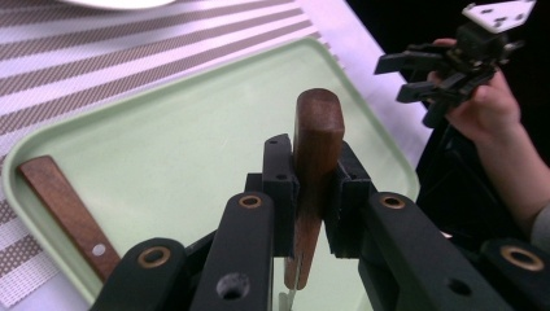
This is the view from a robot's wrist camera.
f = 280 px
Q: what depth is the spot at column 481, row 122 at
No need to be exact.
A: about 15in
Q: Looking from the camera, how much further away is the spot at column 110, row 17 than the spot at column 27, row 175? No need to be exact.
A: about 3in
Q: Which is nearer in depth, the spot at column 454, row 61 or the spot at column 69, row 292?
A: the spot at column 69, row 292
Q: How far off is the spot at column 156, row 75 from whoever took this picture? No need to be exact.
A: about 9in
Q: Let me know the depth of the spot at column 29, row 206. No need to be exact.
A: about 6in
